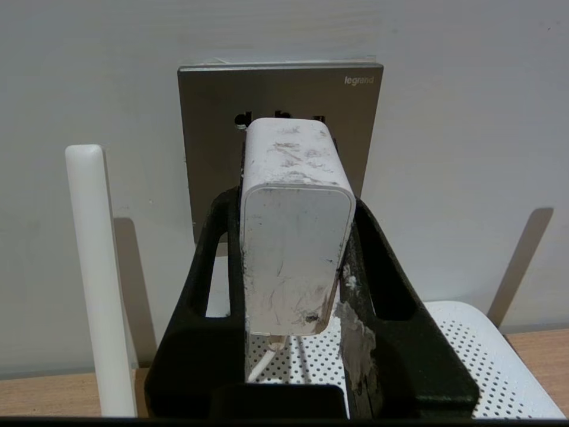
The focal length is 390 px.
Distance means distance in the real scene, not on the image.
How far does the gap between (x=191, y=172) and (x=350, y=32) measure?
10.1cm

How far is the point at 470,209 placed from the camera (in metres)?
0.254

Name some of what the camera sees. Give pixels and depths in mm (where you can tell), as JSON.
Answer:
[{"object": "square grey metallic wall socket", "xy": [206, 142], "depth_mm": 182}, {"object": "small white cube-shaped adapter", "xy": [295, 249]}]

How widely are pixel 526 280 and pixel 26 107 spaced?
33.6cm

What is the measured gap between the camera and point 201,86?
0.170 m

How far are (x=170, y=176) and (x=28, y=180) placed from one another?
2.80 inches

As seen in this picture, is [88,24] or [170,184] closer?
[88,24]

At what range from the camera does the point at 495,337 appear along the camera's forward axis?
0.803ft

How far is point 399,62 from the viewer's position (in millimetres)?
197

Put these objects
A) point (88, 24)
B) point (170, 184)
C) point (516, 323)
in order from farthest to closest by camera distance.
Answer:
point (516, 323) > point (170, 184) > point (88, 24)

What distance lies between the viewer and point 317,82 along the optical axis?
0.180 meters

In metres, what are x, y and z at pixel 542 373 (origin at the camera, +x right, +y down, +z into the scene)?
(0.168, 0.105, 0.263)

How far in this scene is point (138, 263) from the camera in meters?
0.219

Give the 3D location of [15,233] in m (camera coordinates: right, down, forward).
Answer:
(-0.146, 0.011, 0.196)

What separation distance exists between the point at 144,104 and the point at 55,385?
7.51 inches

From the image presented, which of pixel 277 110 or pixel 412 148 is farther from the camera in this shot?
pixel 412 148

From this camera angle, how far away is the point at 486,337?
24.3 cm

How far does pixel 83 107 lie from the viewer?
174 mm
